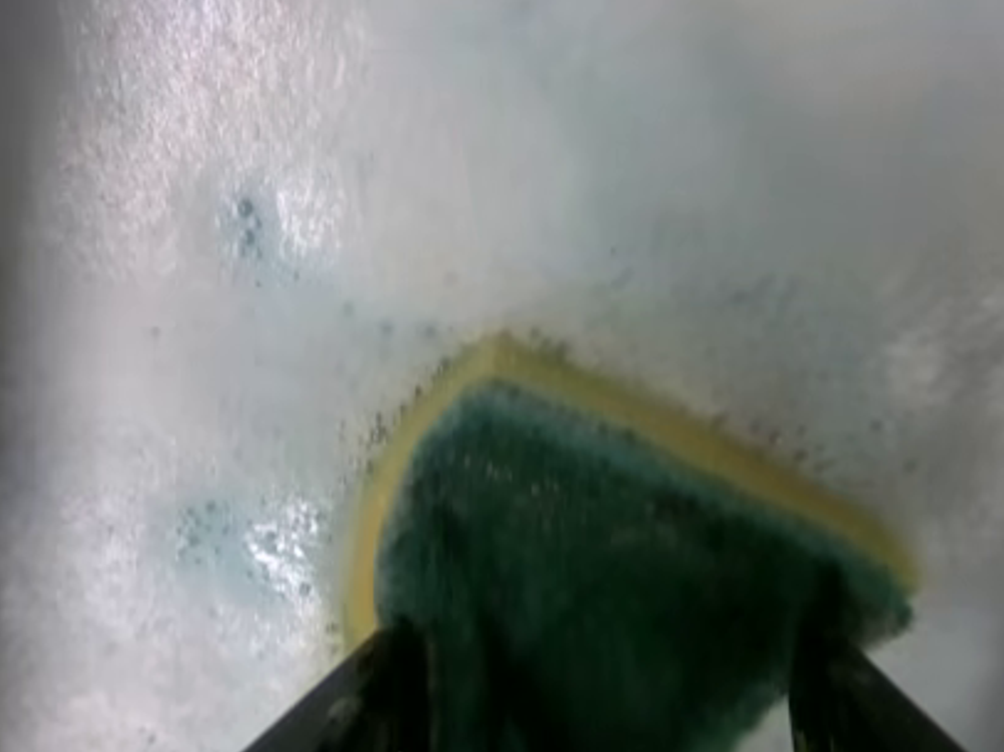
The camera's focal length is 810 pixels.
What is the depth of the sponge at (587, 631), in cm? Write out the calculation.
Actual span ~ 5.8 cm
Opposite edges: (361, 508), (753, 722)
Span in pixels = sqrt((753 - 361)**2 + (722 - 508)**2) = 447 px
Depth = focal length * actual span / span in pixels = 810 * 5.8 / 447 = 10.5 cm
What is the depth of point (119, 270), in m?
0.098
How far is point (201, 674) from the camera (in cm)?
11.4
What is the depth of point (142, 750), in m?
0.118
